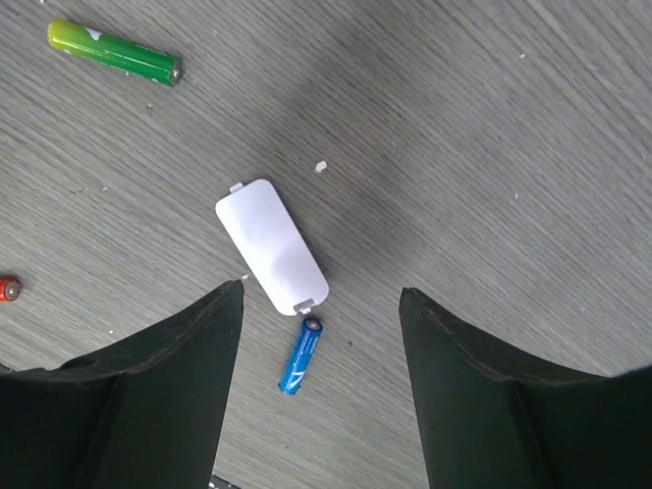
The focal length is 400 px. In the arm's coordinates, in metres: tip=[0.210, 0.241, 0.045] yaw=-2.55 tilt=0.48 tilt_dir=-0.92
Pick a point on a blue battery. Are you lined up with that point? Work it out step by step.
Blue battery: at (302, 354)
Spot straight below the gripper: (323, 258)
Error right in the picture ≈ -0.009 m
Error up in the picture ≈ -0.046 m
Picture right, in the arm's axes = (cos(yaw), sin(yaw)) = (cos(-2.55), sin(-2.55)) = (-0.830, -0.558)
Picture up, in the arm's axes = (-sin(yaw), cos(yaw)) = (0.558, -0.830)
Move = error right × picture right + error up × picture up = -0.009 × (-0.830, -0.558) + (-0.046) × (0.558, -0.830) = (-0.018, 0.043) m
New position = tip + move = (0.210, 0.241) + (-0.018, 0.043) = (0.192, 0.284) m
Distance to move = √((-0.018)² + 0.043²) = 0.047 m
Lined up (within 0.02 m)? 0.047 ≥ 0.02, so no
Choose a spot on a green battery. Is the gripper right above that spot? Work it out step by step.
Green battery: at (71, 38)
Spot straight below the gripper: (323, 258)
Error right in the picture ≈ -0.085 m
Error up in the picture ≈ 0.086 m
Picture right, in the arm's axes = (cos(yaw), sin(yaw)) = (cos(-2.55), sin(-2.55)) = (-0.830, -0.558)
Picture up, in the arm's axes = (-sin(yaw), cos(yaw)) = (0.558, -0.830)
Move = error right × picture right + error up × picture up = -0.085 × (-0.830, -0.558) + 0.086 × (0.558, -0.830) = (0.119, -0.024) m
New position = tip + move = (0.210, 0.241) + (0.119, -0.024) = (0.329, 0.217) m
Distance to move = √(0.119² + (-0.024)²) = 0.121 m
Lined up (within 0.02 m)? 0.121 ≥ 0.02, so no
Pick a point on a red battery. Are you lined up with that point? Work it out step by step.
Red battery: at (10, 285)
Spot straight below the gripper: (323, 258)
Error right in the picture ≈ -0.143 m
Error up in the picture ≈ -0.014 m
Picture right, in the arm's axes = (cos(yaw), sin(yaw)) = (cos(-2.55), sin(-2.55)) = (-0.830, -0.558)
Picture up, in the arm's axes = (-sin(yaw), cos(yaw)) = (0.558, -0.830)
Move = error right × picture right + error up × picture up = -0.143 × (-0.830, -0.558) + (-0.014) × (0.558, -0.830) = (0.111, 0.091) m
New position = tip + move = (0.210, 0.241) + (0.111, 0.091) = (0.321, 0.332) m
Distance to move = √(0.111² + 0.091²) = 0.144 m
Lined up (within 0.02 m)? 0.144 ≥ 0.02, so no
